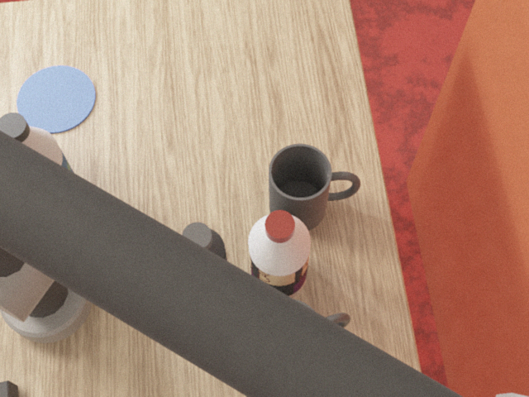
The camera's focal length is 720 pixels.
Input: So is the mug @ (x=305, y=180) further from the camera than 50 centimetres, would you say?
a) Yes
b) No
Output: a) Yes
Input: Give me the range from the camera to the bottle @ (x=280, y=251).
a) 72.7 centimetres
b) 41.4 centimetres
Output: a) 72.7 centimetres
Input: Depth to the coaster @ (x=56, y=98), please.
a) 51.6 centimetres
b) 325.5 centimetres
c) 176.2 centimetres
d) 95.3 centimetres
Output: d) 95.3 centimetres
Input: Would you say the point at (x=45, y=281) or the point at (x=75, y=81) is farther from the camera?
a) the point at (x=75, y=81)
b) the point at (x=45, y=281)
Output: a) the point at (x=75, y=81)
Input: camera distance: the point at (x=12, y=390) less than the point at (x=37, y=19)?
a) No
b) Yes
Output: b) Yes
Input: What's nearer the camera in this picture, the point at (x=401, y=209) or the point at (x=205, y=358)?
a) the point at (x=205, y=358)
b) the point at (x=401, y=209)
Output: a) the point at (x=205, y=358)
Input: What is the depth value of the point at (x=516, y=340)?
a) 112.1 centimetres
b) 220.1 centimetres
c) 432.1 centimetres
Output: a) 112.1 centimetres
